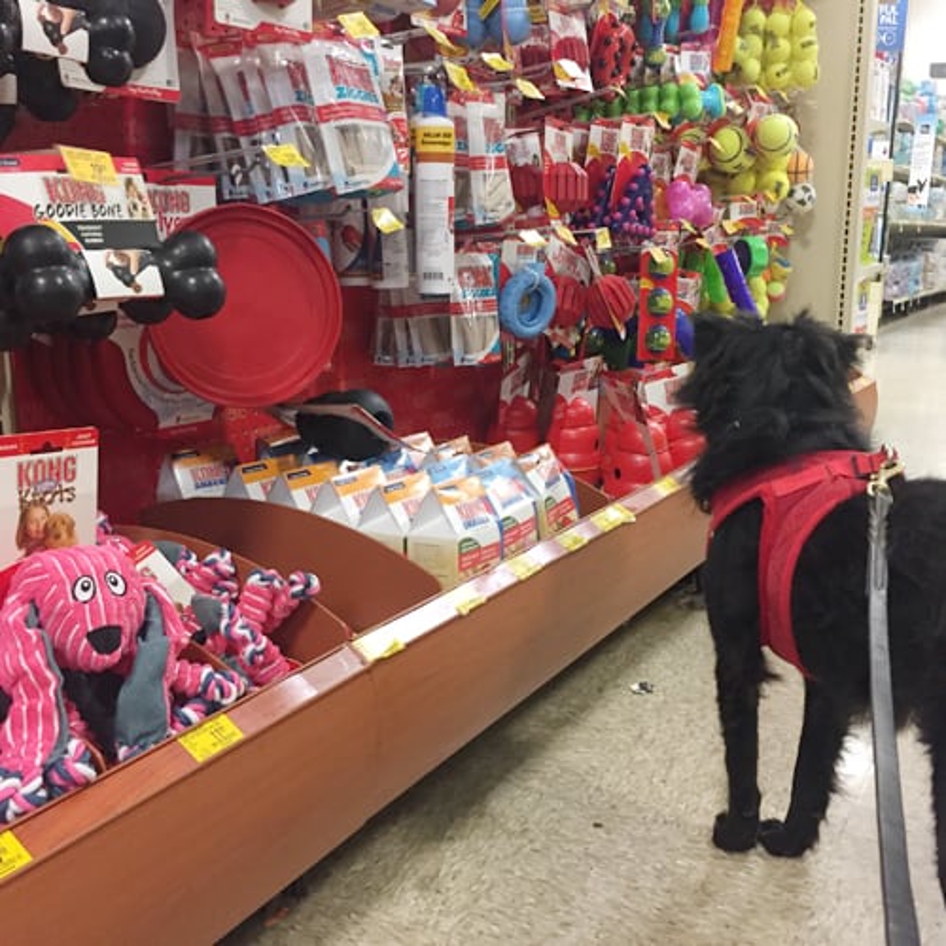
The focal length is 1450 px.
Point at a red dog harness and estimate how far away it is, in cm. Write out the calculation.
Pixel: (791, 525)
Opposite edges: (763, 644), (818, 453)
Apparent size = sqrt((818 - 763)**2 + (644 - 453)**2) = 199 px
Actual size ~ 19.7 cm
Depth = focal length * actual size / apparent size = 1450 * 19.7 / 199 = 143.5 cm
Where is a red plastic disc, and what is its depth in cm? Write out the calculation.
Pixel: (256, 313)
Opposite edges: (227, 405), (286, 218)
Apparent size = sqrt((286 - 227)**2 + (405 - 218)**2) = 196 px
Actual size ~ 22.2 cm
Depth = focal length * actual size / apparent size = 1450 * 22.2 / 196 = 164.2 cm
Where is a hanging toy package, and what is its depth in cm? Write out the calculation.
Pixel: (350, 118)
Opposite edges: (326, 40), (373, 188)
Apparent size = sqrt((373 - 326)**2 + (188 - 40)**2) = 155 px
Actual size ~ 17.1 cm
Depth = focal length * actual size / apparent size = 1450 * 17.1 / 155 = 160.0 cm
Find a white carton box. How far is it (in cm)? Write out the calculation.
Pixel: (455, 532)
Opposite edges: (443, 585), (468, 477)
Apparent size = sqrt((468 - 443)**2 + (585 - 477)**2) = 111 px
Actual size ~ 12.9 cm
Depth = focal length * actual size / apparent size = 1450 * 12.9 / 111 = 168.5 cm
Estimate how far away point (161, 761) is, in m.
1.275
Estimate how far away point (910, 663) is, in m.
1.350
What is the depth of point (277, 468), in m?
1.738
